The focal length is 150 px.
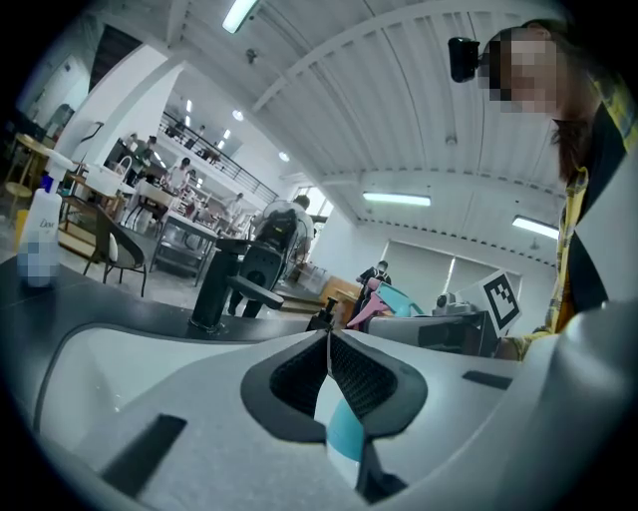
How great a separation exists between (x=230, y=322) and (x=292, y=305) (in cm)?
282.3

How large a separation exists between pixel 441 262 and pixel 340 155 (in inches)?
131.62

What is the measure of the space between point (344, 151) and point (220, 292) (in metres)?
2.810

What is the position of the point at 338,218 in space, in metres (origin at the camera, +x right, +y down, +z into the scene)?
(0.545, -1.312, 5.179)

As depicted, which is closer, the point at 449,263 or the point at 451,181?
the point at 451,181

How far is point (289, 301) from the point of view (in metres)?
3.044

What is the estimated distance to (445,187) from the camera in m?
1.725

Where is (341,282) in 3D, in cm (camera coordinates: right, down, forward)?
(53.3, 79.0, 426.6)

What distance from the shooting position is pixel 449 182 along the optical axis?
1633 mm

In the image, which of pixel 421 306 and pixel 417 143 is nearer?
pixel 417 143

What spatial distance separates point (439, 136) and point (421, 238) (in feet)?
8.848

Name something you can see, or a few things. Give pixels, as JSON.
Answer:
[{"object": "teal bottle", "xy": [344, 439]}]

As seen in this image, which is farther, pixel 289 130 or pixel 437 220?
pixel 437 220

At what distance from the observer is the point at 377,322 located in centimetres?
13.4

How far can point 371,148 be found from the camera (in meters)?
1.972

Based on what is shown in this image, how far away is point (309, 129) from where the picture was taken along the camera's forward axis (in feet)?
6.773

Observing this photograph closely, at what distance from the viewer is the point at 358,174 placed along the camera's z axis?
2.607 metres

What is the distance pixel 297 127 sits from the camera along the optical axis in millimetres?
2096
